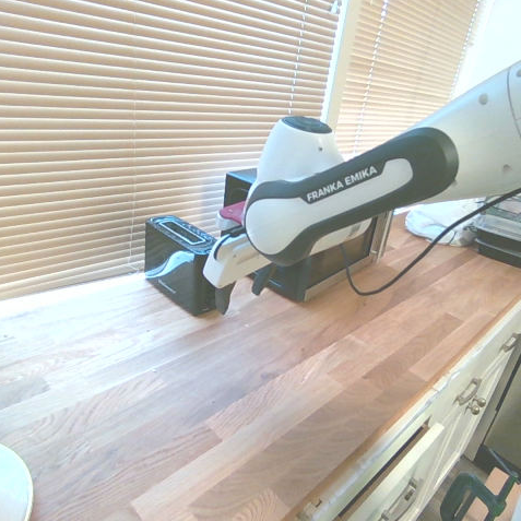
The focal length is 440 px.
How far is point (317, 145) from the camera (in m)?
0.546
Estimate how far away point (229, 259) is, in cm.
61.1
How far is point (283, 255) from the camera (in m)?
0.488
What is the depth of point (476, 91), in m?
0.383
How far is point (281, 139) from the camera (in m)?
0.553
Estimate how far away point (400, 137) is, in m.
0.397
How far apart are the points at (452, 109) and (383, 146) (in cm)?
6.7
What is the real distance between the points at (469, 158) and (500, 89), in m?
0.061
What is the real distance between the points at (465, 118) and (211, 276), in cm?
40.0
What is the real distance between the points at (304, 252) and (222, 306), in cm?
28.6
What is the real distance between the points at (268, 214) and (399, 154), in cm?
15.7
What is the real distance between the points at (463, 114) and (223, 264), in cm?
36.6
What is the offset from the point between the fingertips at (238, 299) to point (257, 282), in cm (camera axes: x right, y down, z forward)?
3.2, -3.0, 1.5
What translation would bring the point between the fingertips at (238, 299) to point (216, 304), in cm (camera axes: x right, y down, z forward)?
-3.2, 0.4, -3.9
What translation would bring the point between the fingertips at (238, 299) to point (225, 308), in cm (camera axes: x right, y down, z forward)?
-1.6, 1.0, -4.8
